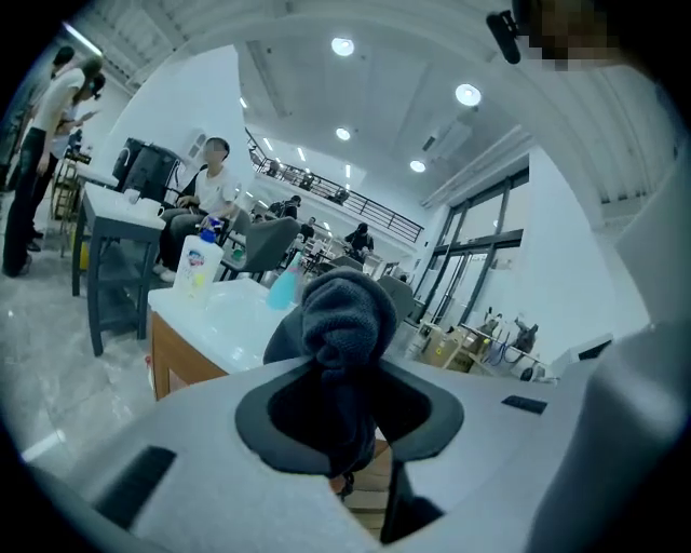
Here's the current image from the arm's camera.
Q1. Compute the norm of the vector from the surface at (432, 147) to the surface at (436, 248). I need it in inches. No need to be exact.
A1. 118 in

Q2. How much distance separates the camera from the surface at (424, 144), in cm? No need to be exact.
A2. 346 cm

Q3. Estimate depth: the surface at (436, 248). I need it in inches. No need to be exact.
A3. 188 in

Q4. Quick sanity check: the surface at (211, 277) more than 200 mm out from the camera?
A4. yes

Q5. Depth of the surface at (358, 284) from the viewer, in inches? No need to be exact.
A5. 4 in

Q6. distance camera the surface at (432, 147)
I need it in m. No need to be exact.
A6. 3.50 m

